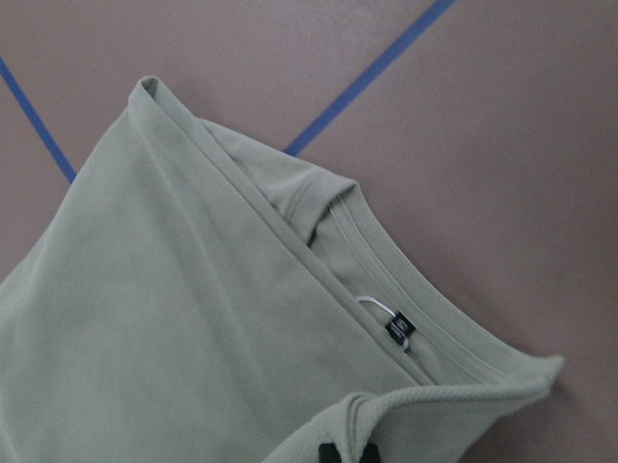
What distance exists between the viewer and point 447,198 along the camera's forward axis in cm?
28.3

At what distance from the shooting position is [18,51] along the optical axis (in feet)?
1.39

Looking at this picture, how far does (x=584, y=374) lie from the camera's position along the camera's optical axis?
249mm

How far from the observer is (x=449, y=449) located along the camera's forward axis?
0.21 m

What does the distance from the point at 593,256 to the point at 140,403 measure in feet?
1.05

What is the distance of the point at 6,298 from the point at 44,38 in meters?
0.24

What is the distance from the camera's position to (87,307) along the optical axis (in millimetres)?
358

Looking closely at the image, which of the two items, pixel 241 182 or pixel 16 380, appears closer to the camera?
pixel 241 182

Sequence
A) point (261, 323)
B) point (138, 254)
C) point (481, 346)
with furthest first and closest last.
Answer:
point (138, 254) > point (261, 323) > point (481, 346)

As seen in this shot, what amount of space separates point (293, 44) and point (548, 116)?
0.597 ft

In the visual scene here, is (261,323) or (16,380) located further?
(16,380)

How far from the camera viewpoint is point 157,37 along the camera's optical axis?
0.37 meters

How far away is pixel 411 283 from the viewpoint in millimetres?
283

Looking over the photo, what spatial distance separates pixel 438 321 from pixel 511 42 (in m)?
0.18

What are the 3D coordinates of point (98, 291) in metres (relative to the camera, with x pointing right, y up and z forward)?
(-0.170, -0.049, 0.357)

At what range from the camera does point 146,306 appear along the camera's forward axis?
33.9 centimetres

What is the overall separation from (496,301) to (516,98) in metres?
0.13

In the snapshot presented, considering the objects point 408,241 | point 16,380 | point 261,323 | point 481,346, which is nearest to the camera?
point 481,346

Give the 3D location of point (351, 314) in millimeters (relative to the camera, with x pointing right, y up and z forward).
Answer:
(27, -56, 292)

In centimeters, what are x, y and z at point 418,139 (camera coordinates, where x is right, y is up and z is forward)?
(7.1, 6.0, 29.4)

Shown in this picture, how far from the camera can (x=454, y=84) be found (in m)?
0.29

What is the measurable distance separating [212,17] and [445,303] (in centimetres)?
27.7

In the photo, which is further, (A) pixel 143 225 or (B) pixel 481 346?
(A) pixel 143 225
